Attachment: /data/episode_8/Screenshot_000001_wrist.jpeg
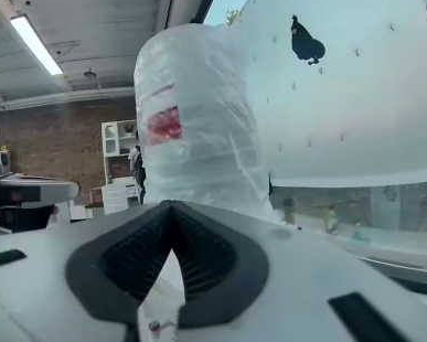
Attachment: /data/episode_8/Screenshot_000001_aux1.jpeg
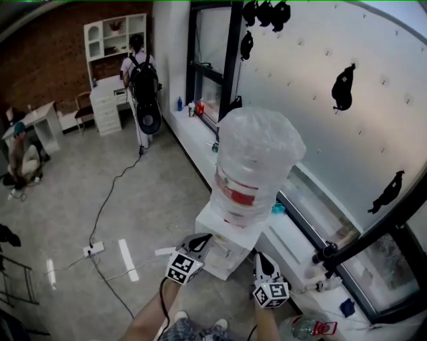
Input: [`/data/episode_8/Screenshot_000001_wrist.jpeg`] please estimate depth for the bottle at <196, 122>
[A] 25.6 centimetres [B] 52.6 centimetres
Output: A
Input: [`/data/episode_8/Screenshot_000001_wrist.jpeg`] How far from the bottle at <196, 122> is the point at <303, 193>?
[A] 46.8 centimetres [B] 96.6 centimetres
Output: B
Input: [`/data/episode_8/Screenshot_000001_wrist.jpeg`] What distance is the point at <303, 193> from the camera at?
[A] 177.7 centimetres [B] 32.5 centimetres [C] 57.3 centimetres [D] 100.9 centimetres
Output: D
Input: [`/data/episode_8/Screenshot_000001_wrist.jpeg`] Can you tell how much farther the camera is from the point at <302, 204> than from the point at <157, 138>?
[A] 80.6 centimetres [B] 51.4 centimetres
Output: A
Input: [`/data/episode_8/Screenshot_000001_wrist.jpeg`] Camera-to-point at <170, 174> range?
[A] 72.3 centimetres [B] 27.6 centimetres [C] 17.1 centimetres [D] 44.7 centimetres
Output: B
